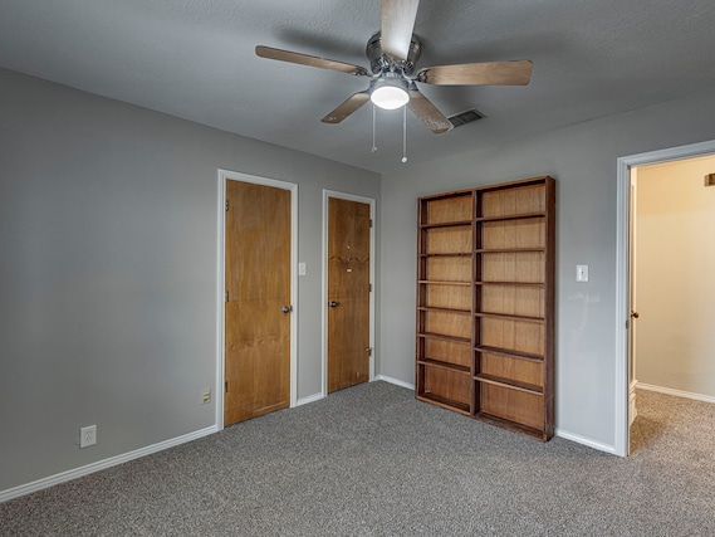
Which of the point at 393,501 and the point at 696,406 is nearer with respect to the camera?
the point at 393,501

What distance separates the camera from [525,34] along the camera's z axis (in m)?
1.64

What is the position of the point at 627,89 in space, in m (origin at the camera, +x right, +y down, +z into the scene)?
(1.66, -1.10, 2.11)

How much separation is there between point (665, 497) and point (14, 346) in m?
3.83

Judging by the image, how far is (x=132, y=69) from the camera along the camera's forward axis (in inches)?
81.7

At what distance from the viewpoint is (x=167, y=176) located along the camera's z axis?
2.68 m

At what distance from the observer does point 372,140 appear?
3056 mm

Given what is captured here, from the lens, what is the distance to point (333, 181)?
12.3ft

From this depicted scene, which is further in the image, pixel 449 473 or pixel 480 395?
pixel 480 395

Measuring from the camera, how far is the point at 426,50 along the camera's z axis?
5.90ft

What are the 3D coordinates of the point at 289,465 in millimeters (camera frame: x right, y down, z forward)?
(-447, 1316, 2396)

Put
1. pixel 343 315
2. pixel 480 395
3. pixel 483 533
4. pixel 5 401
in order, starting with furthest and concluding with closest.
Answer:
pixel 343 315 → pixel 480 395 → pixel 5 401 → pixel 483 533

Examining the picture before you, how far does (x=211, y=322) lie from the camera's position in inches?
114

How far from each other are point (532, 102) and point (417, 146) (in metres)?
1.09

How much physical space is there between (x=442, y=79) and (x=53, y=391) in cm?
282

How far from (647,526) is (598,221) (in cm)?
187

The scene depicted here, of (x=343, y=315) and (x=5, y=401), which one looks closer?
(x=5, y=401)

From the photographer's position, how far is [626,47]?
170 centimetres

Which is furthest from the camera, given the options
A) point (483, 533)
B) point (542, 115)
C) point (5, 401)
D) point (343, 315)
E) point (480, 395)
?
point (343, 315)

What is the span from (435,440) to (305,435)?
3.30 feet

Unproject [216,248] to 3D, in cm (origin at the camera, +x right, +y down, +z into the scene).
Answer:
(-112, -16, 291)

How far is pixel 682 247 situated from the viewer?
3.49 metres

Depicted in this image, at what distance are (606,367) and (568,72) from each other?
6.61 ft
